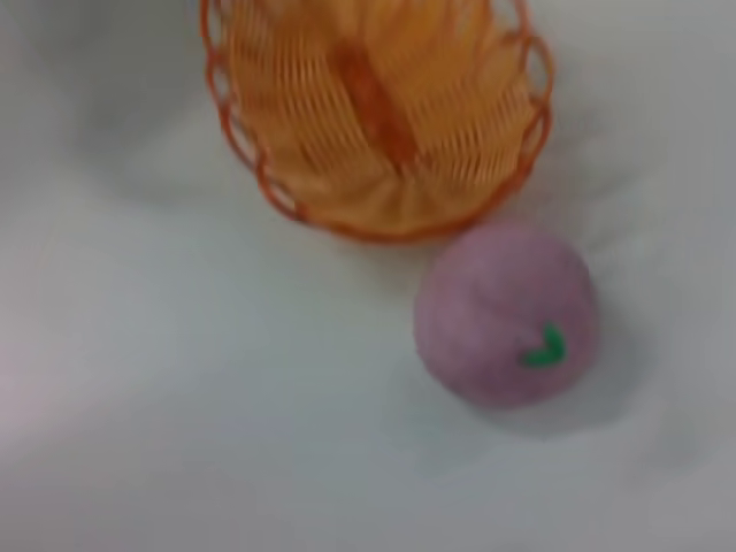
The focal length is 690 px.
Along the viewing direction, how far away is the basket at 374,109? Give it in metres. 0.299 m
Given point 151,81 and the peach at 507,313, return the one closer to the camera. the peach at 507,313
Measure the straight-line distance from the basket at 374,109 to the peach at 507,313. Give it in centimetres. 12.3 cm
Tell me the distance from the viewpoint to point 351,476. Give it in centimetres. 25.0 cm
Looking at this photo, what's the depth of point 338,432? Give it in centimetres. 25.6 cm
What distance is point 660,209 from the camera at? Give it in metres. 0.272 m
